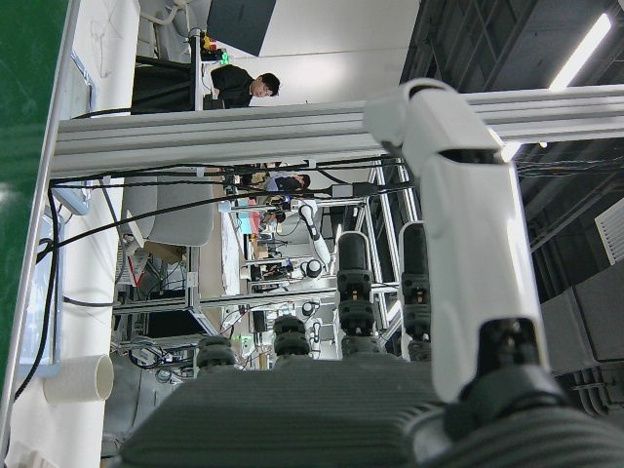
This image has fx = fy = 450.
<question>depth from camera for the spot at pixel x=78, y=275
Write numbers in words.</question>
<answer>Ninety-six centimetres.</answer>
<question>Guess how far the spot at pixel x=20, y=235 is from the lens. Write numbers in words.</question>
<answer>Thirty centimetres.</answer>
<question>Does the spot at pixel x=547, y=91 or the spot at pixel x=376, y=109 sit farther from the camera?</question>
<answer>The spot at pixel x=547, y=91.</answer>
